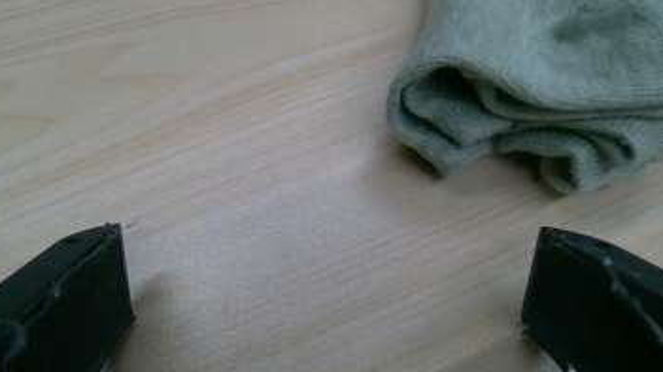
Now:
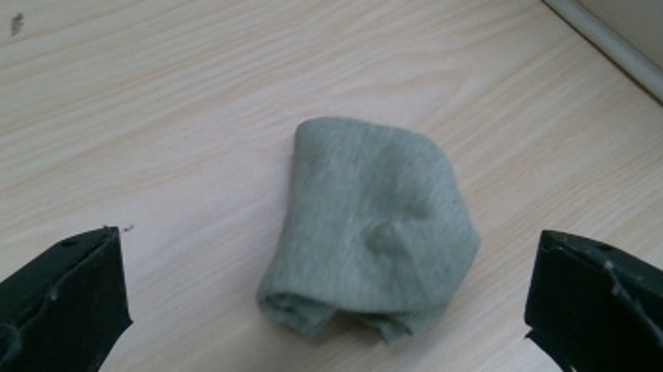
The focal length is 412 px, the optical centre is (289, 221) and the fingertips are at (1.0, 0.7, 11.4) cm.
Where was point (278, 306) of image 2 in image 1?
[416, 116]
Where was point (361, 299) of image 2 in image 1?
[559, 90]
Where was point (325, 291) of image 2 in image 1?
[507, 67]
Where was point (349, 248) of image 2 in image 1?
[530, 42]
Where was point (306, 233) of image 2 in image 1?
[474, 3]
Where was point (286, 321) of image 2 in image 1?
[423, 144]
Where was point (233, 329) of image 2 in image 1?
[341, 162]
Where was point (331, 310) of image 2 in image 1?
[500, 122]
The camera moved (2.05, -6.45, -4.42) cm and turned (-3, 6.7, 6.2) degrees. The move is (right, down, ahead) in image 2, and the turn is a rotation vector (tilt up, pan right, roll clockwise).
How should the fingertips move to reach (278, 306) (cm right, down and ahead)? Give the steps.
In image 1: (416, 116)
Lens distortion: small
With the camera's turn undone = (416, 116) rotated by (3, -6.7, -6.2) degrees = (354, 85)
Shift in y = 85 - 306 = -221 px
Pixels from centre = 85 - 221 = -136 px
Depth = (focal length * move down - pixels from centre * move ahead) / shift = (412 * (-6.45) - (-136) * (-4.42)) / (-221) = (-2657.4 - 601.12) / (-221) = -3258.52 / (-221) = 14.7 cm
Right of the camera = (x - centre x) * depth / focal length = (278 - 289) * 14.7 / 412 = -0.4 cm
Down from the camera = (y - centre y) * depth / focal length = (306 - 221) * 14.7 / 412 = 3.0 cm
Offset = (right, down, depth) - fingertips = (-0.4, 3.0, 14.7) - (1.0, 0.7, 11.4) = (-1.4, 2.3, 3.3) cm
Would closing now pinch that exact spot? no
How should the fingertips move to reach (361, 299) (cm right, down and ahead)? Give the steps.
In image 1: (559, 90)
Lens distortion: small
With the camera's turn undone = (559, 90) rotated by (3, -6.7, -6.2) degrees = (483, 50)
Shift in y = 50 - 299 = -249 px
Pixels from centre = 50 - 221 = -171 px
Depth = (focal length * move down - pixels from centre * move ahead) / shift = (412 * (-6.45) - (-171) * (-4.42)) / (-249) = (-2657.4 - 755.82) / (-249) = -3413.22 / (-249) = 13.7 cm
Right of the camera = (x - centre x) * depth / focal length = (361 - 289) * 13.7 / 412 = 2.4 cm
Down from the camera = (y - centre y) * depth / focal length = (299 - 221) * 13.7 / 412 = 2.6 cm
Offset = (right, down, depth) - fingertips = (2.4, 2.6, 13.7) - (1.0, 0.7, 11.4) = (1.4, 1.9, 2.3) cm
Would closing now pinch that exact spot? no
